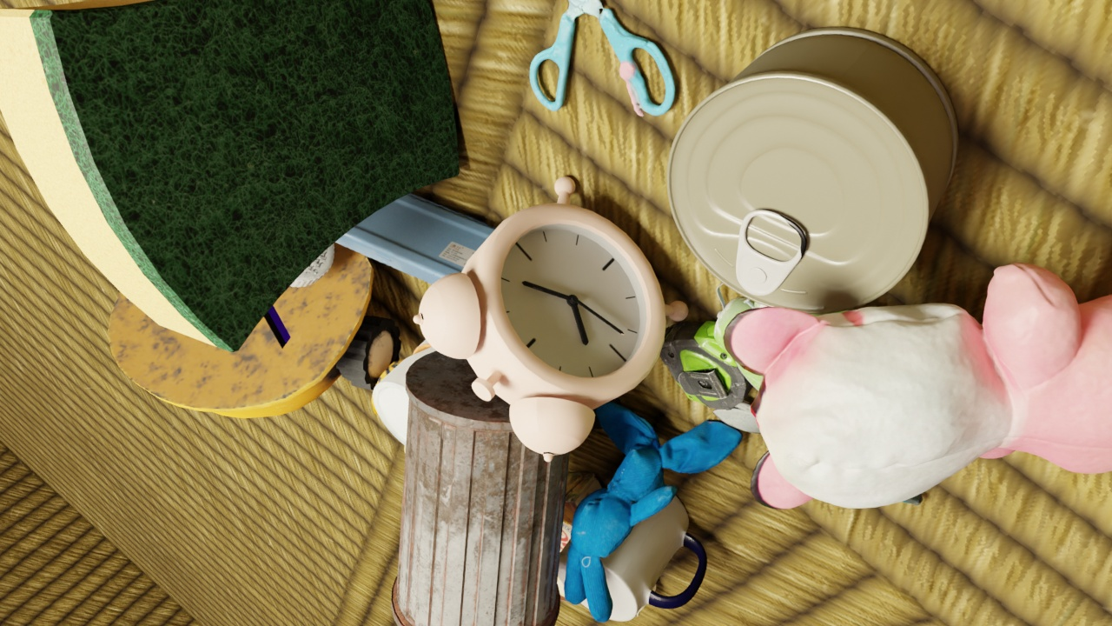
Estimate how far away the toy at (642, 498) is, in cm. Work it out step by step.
Opposite edges: (729, 426), (592, 617)
Physical size: about 17.7 cm
Apparent size = sqrt((729 - 592)^2 + (617 - 426)^2) = 235 px
Focal length: about 800 px
Depth = focal length * physical size / apparent size = 800 * 17.7 / 235 = 60.3 cm
